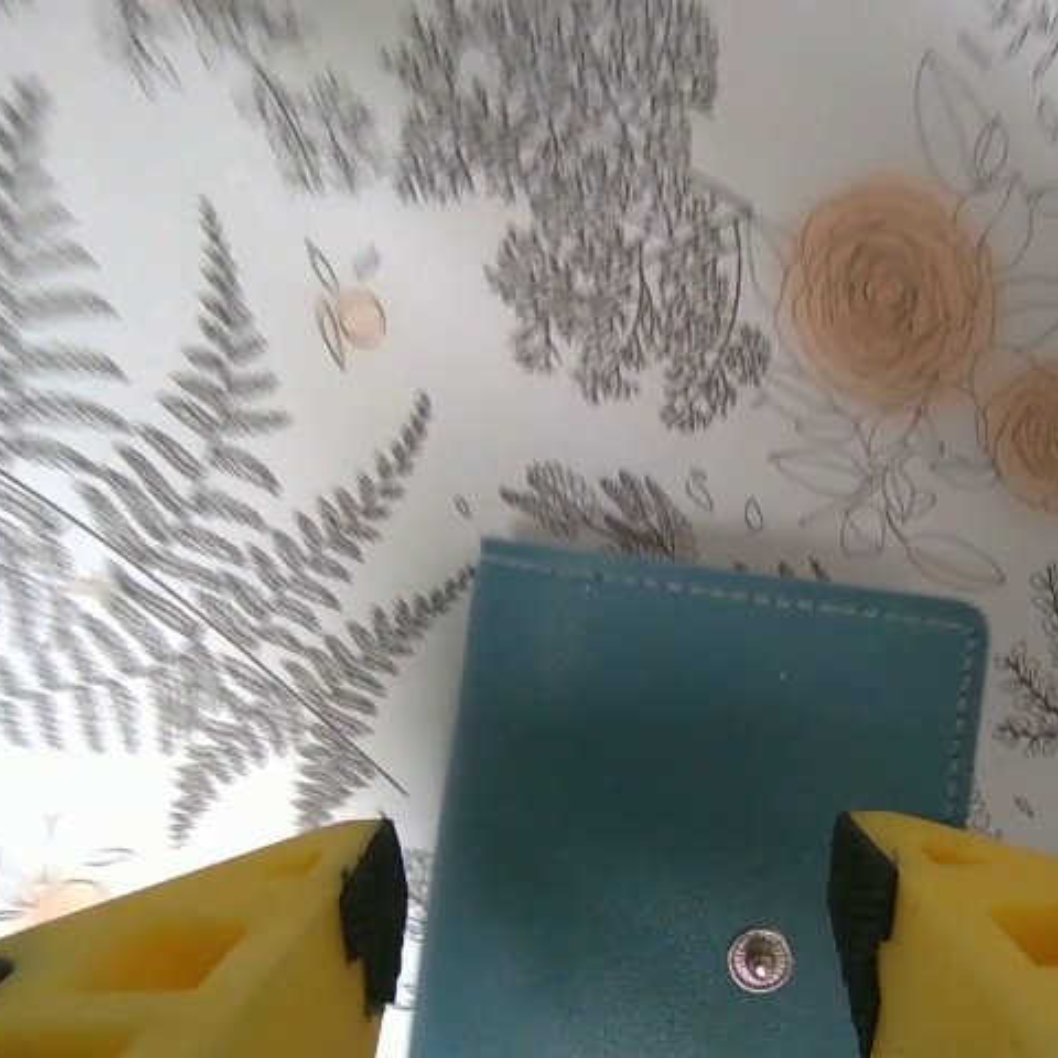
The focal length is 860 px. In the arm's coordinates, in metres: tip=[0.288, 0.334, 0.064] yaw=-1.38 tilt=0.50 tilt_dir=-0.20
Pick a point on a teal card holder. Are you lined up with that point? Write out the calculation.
Teal card holder: pixel (704, 772)
Going straight down, the gripper lands at: (580, 791)
Offset right in the picture ≈ 0.017 m
Offset up in the picture ≈ 0.002 m
Picture right, in the arm's axes = (cos(yaw), sin(yaw)) = (cos(-1.38), sin(-1.38)) = (0.190, -0.982)
Picture up, in the arm's axes = (-sin(yaw), cos(yaw)) = (0.982, 0.190)
Move = offset right × picture right + offset up × picture up = 0.017 × (0.190, -0.982) + 0.002 × (0.982, 0.190) = (0.005, -0.016) m
Target = tip + move = (0.288, 0.334) + (0.005, -0.016) = (0.293, 0.318) m
Distance to move = √(0.005² + (-0.016)²) = 0.017 m
Lined up (within 0.02 m)? 0.017 < 0.02, so yes
